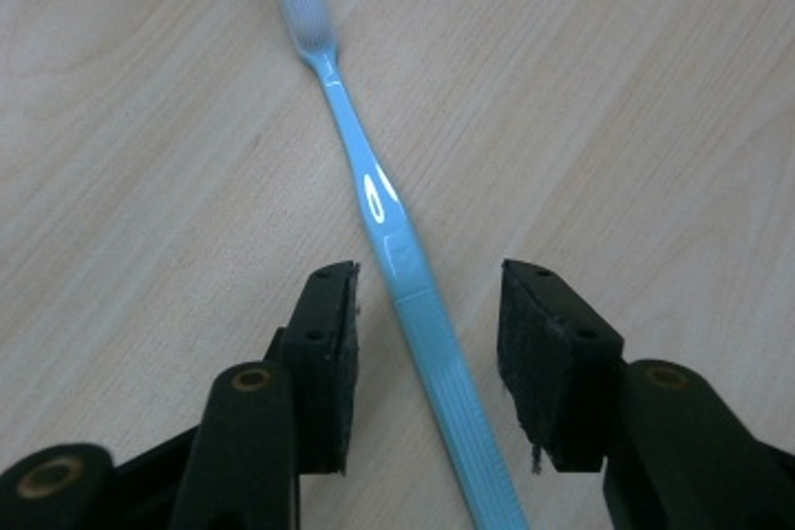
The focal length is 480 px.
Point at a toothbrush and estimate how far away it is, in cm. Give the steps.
Location: (493, 502)
Opposite edges: (382, 272), (423, 256)
Span in the image = √((423 - 382)² + (272 - 256)²) = 44 px
True span ≈ 1.2 cm
Distance = focal length · true span / span in the image = 480 · 1.2 / 44 = 13.1 cm
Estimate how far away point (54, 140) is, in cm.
13.6
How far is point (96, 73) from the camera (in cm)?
13.9
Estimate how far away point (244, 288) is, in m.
0.133
